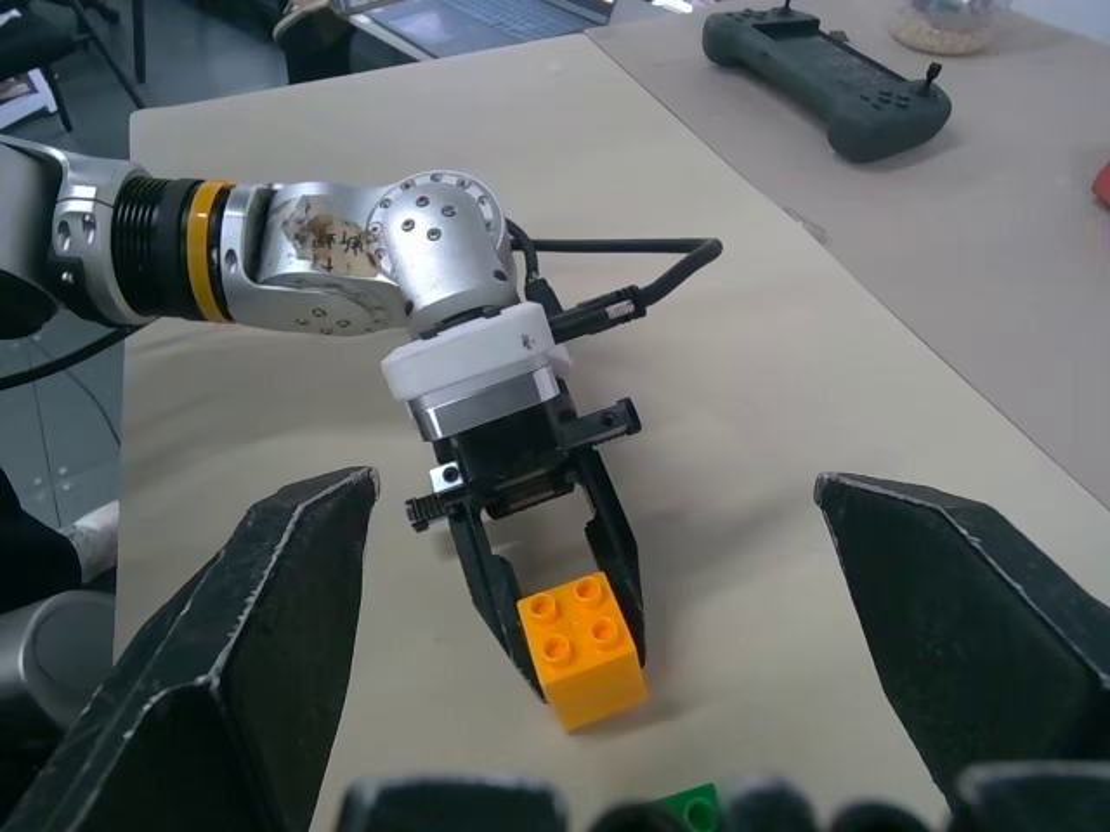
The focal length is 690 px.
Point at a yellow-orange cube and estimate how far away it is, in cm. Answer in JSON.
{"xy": [580, 642], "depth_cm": 20.5}
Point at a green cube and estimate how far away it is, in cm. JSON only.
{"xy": [696, 805], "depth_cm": 18.6}
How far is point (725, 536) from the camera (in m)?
0.28
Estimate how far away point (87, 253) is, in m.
0.25
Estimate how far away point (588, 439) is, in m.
0.23
